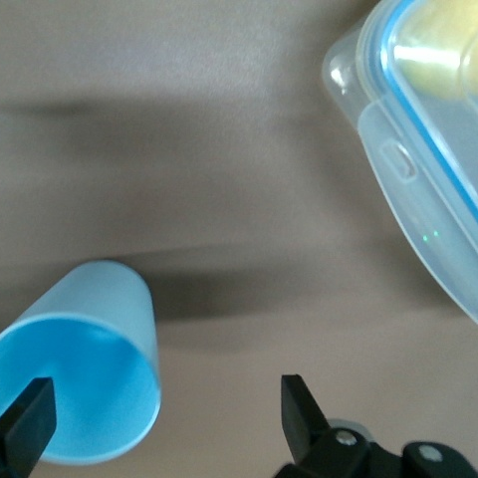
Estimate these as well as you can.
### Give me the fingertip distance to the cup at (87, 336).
approximately 10.1 cm

